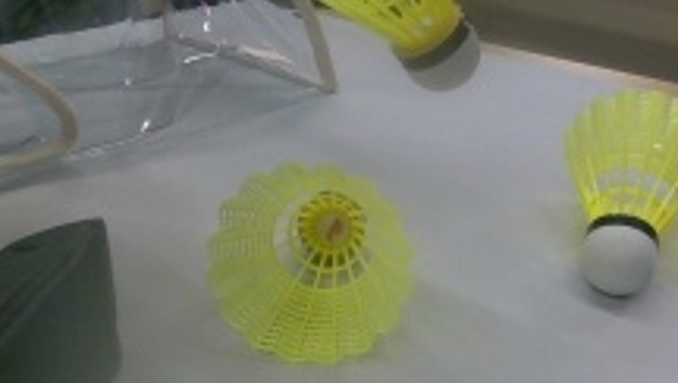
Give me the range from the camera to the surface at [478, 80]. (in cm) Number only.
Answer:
47.8
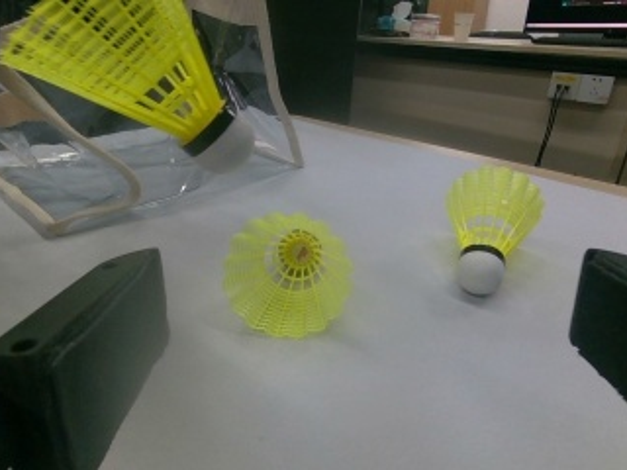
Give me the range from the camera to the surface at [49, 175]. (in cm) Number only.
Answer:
43.5
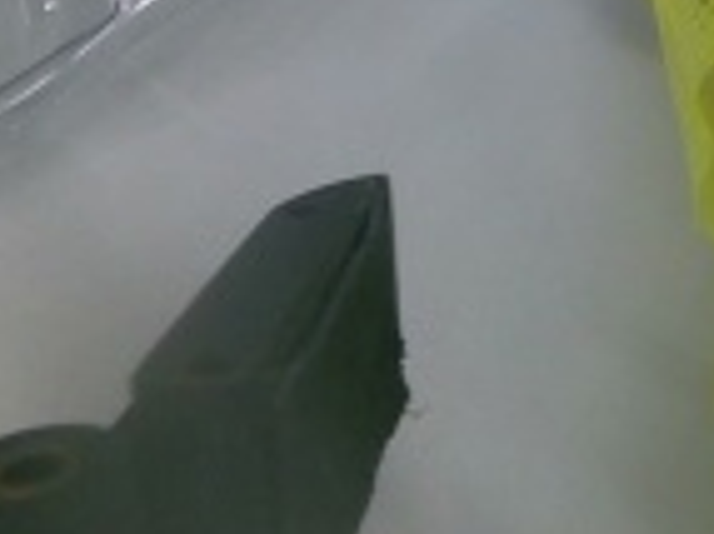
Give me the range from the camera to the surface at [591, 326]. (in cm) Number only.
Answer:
13.5
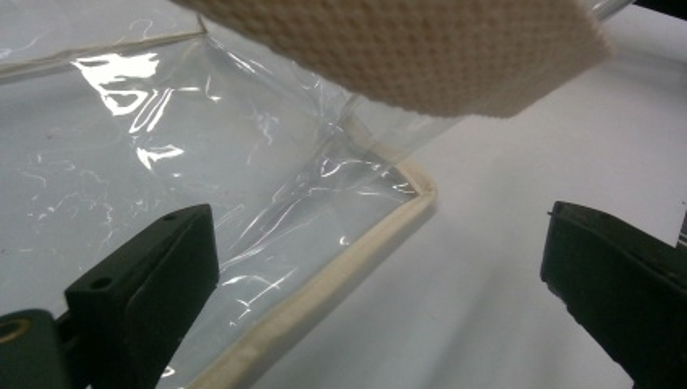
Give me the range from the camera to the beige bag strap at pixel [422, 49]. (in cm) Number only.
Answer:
4.6
